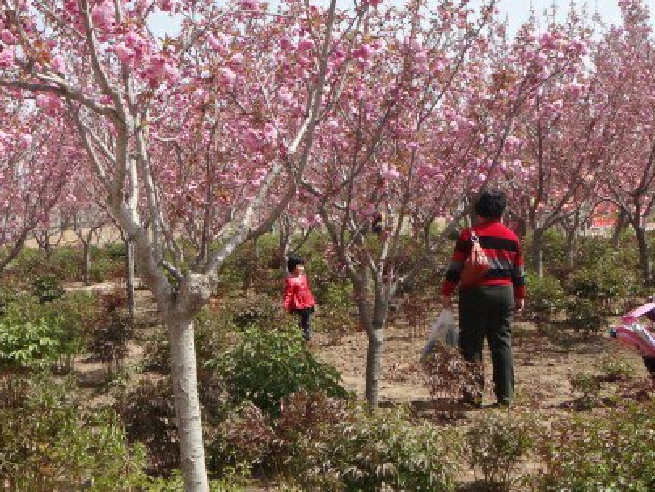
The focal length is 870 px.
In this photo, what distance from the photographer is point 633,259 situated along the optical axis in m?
17.9

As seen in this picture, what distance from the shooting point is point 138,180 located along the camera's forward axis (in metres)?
4.16

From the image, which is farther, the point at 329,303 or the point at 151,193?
the point at 329,303

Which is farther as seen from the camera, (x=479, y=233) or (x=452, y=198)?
(x=452, y=198)

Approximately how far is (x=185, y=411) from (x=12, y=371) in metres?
5.40

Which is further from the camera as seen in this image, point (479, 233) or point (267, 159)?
point (479, 233)

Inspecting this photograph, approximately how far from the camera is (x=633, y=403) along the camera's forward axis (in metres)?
4.37

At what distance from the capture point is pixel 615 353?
11011mm

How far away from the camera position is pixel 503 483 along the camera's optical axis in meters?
6.00

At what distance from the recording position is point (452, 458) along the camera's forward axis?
491cm

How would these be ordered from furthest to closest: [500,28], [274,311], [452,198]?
[500,28] → [274,311] → [452,198]

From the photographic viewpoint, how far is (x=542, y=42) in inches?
268

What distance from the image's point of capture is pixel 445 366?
712cm

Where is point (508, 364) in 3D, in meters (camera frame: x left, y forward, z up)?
(-1.51, 7.68, -1.00)

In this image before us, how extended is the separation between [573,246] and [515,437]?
45.4ft

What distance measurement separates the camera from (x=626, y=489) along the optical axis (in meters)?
3.77

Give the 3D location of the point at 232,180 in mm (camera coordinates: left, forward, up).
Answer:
(922, 8347, 632)

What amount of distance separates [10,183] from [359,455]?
8.39 meters

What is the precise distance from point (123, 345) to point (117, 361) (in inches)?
13.1

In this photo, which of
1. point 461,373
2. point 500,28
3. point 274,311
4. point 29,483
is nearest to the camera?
point 29,483

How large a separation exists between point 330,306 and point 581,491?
9548 mm

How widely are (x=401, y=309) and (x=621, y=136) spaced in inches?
176

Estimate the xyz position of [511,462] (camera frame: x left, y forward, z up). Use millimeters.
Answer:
(-1171, 5880, -1389)
